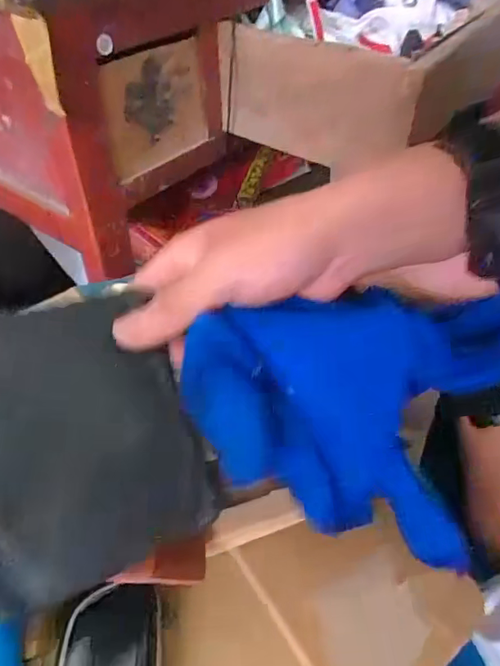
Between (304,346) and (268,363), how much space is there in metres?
0.021

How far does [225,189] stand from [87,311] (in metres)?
0.538

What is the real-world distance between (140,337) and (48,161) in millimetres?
324

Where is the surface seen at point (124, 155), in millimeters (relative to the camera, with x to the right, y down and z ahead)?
(-121, -172, 472)

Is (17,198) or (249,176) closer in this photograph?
(17,198)

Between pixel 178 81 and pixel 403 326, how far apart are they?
14.09 inches

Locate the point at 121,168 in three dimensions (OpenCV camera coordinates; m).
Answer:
(-0.124, -0.159, 0.472)

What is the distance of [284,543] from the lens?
0.274 metres

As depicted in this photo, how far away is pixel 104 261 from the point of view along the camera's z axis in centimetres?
50.3

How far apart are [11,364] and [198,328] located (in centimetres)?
8.4

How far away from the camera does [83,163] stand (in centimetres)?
43.2

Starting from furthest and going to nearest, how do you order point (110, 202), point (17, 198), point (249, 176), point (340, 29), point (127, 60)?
point (249, 176), point (340, 29), point (17, 198), point (110, 202), point (127, 60)

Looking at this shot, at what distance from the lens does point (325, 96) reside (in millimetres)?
465

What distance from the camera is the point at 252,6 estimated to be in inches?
20.16

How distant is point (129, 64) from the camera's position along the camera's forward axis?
1.406 ft

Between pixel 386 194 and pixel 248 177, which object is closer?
pixel 386 194

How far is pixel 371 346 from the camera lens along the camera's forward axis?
27.1 centimetres

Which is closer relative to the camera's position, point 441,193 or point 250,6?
point 441,193

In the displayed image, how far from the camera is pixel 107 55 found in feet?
1.324

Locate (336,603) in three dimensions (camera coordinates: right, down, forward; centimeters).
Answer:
(4.2, 13.2, 25.7)

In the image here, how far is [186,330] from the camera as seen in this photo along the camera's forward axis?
0.787 ft

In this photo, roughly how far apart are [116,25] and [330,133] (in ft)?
0.733

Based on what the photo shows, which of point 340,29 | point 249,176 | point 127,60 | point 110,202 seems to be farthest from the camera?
point 249,176
